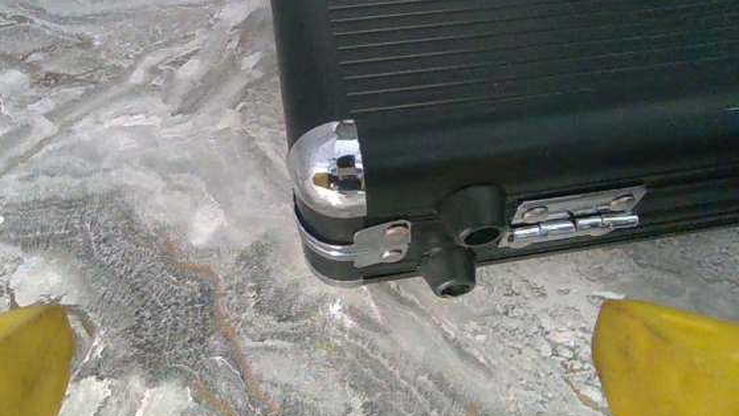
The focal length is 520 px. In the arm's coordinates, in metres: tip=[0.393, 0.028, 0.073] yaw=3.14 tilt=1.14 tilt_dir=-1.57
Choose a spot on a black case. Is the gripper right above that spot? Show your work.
Black case: pixel (488, 17)
Going straight down, the gripper lands at: (332, 407)
Gap right in the image ≈ 0.041 m
Gap up in the image ≈ 0.073 m
Image right, in the arm's axes = (cos(yaw), sin(yaw)) = (cos(3.14), sin(3.14)) = (-1.000, 0.002)
Image up, in the arm's axes = (-sin(yaw), cos(yaw)) = (-0.002, -1.000)
Move = gap right × image right + gap up × image up = 0.041 × (-1.000, 0.002) + 0.073 × (-0.002, -1.000) = (-0.041, -0.073) m
Target = tip + move = (0.393, 0.028) + (-0.041, -0.073) = (0.352, -0.045) m
Length of the move = √((-0.041)² + (-0.073)²) = 0.084 m
Lined up (within 0.02 m)? 0.084 ≥ 0.02, so no
